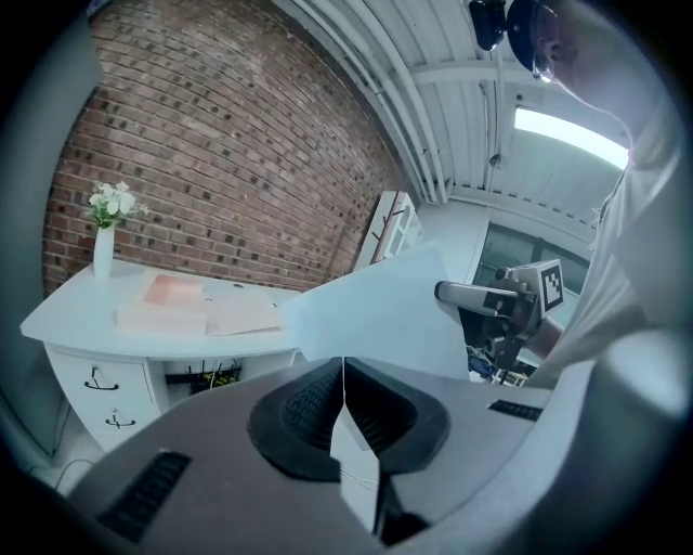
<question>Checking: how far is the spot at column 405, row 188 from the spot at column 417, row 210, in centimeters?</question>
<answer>Around 71.3 cm, point to point.</answer>
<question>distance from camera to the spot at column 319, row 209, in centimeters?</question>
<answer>That's 118.4 cm.</answer>
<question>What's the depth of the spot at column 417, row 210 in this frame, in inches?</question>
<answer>Its depth is about 103.9 in.</answer>
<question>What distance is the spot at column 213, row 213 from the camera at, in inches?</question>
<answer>Looks like 27.0 in.</answer>
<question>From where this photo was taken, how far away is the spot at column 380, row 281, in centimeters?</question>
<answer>Its depth is about 19.4 cm.</answer>
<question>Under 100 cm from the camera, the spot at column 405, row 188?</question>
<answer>no</answer>
